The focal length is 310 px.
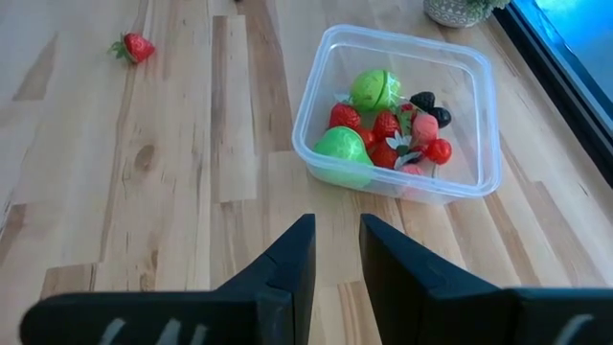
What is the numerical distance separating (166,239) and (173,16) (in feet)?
0.97

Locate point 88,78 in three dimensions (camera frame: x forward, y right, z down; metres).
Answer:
(0.342, -0.245, -0.107)

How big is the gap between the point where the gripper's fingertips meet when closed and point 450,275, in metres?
0.05

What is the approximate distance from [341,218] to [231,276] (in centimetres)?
10.8

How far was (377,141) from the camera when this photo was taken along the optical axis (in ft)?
1.02

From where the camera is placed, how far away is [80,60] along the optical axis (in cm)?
35.3

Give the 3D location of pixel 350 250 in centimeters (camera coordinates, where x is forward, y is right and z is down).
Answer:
(27.3, 3.5, 6.7)

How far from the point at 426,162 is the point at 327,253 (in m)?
0.14

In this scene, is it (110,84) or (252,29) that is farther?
(252,29)

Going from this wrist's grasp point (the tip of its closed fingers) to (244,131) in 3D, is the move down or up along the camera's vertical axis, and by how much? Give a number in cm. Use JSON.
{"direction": "up", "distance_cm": 6.3}

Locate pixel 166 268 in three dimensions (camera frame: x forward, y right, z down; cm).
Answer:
(25.5, -11.8, 7.7)

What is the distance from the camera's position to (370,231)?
91 millimetres

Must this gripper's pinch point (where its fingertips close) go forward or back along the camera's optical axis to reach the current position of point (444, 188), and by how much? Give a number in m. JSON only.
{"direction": "forward", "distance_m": 0.141}

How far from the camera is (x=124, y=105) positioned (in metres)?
0.33

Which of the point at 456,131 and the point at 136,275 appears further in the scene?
the point at 456,131

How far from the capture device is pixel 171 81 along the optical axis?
348mm

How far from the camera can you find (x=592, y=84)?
386 mm

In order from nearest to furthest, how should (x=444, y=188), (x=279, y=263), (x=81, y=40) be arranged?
(x=279, y=263)
(x=444, y=188)
(x=81, y=40)

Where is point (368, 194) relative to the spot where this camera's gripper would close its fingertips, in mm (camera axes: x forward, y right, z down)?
(193, 45, 0)

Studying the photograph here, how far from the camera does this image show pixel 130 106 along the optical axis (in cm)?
32.8

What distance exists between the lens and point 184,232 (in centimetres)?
27.0

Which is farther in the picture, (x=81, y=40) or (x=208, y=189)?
(x=81, y=40)

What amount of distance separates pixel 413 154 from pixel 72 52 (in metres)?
0.40

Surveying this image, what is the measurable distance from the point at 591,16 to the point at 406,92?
0.35 m

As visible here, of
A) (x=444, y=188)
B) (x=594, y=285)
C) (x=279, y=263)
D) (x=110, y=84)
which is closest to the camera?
(x=279, y=263)

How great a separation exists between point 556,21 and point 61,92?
65.5 centimetres

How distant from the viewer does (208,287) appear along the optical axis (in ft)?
0.82
